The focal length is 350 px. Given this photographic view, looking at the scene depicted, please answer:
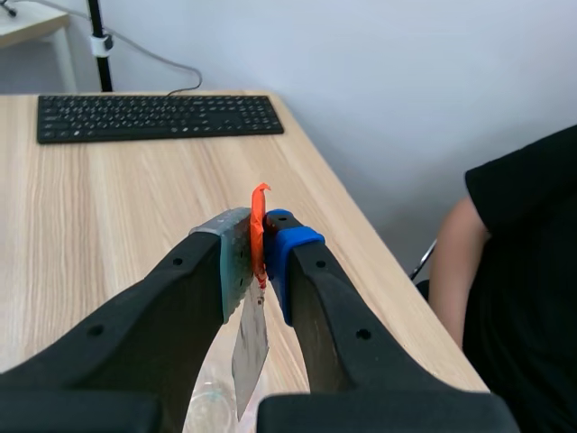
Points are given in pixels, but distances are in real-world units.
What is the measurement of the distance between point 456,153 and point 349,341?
0.799 meters

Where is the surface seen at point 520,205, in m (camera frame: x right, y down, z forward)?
(0.370, -0.016, 0.571)

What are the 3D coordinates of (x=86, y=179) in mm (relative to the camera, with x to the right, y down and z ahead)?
(-304, -51, 512)

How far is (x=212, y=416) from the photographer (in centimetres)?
34.9

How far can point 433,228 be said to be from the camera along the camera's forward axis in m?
0.920

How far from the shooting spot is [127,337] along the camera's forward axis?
0.062 metres

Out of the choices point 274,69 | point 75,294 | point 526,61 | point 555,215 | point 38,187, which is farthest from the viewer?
point 274,69

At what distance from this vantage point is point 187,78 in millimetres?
829

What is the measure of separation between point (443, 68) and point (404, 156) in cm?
20.7

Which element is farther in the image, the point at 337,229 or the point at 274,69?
the point at 274,69

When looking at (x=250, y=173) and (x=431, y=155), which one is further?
(x=431, y=155)

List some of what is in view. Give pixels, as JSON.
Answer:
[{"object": "orange tie", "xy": [260, 225]}]

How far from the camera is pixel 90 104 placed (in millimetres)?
599

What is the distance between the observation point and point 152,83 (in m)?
0.865

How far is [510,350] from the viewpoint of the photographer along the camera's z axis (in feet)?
1.849

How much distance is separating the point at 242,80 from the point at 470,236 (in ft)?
1.889

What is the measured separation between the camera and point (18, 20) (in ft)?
2.476

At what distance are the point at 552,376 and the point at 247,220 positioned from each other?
0.624 metres
